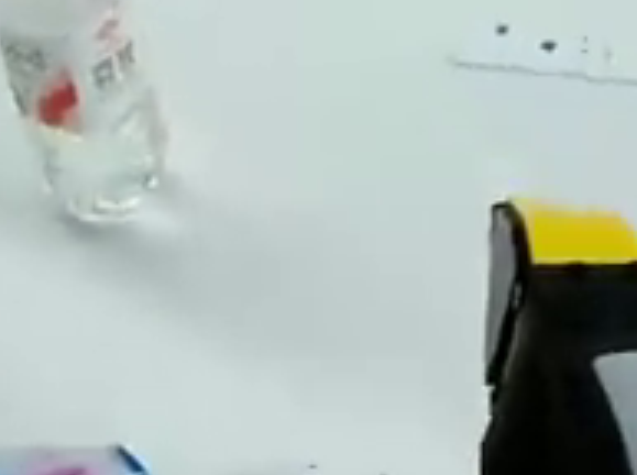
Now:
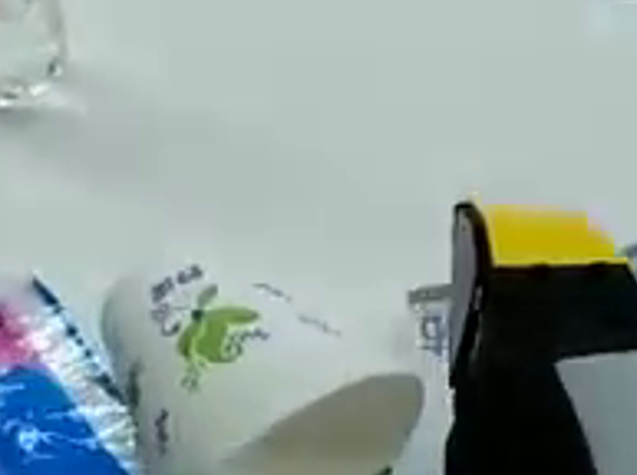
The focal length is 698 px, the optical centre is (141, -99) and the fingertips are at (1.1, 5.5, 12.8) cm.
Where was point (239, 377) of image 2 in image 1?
out of view
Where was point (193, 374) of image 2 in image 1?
out of view
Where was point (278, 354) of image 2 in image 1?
out of view
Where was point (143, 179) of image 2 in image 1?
[248, 321]
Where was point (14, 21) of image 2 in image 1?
[107, 134]
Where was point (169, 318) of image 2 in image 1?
out of view
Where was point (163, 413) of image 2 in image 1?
out of view
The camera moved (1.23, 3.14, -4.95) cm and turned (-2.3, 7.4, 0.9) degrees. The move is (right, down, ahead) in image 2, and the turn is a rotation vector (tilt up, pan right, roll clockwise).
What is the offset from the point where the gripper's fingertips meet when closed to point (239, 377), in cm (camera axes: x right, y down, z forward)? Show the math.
Match in image 1: out of view, so can't triangulate
Depth ≈ 13.5 cm
Right of the camera ≈ 2.3 cm
Down from the camera ≈ 11.2 cm
Offset = (right, down, depth) - fingertips = (2.3, 11.2, 13.5) - (1.1, 5.5, 12.8) = (1.2, 5.7, 0.7) cm
Is that point where the fingertips would close? no
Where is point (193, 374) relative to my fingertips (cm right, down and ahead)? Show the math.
Match in image 1: out of view, so can't triangulate
Depth ≈ 14.3 cm
Right of the camera ≈ 1.3 cm
Down from the camera ≈ 11.7 cm
Offset = (right, down, depth) - fingertips = (1.3, 11.7, 14.3) - (1.1, 5.5, 12.8) = (0.2, 6.2, 1.5) cm
Is that point where the fingertips would close? no
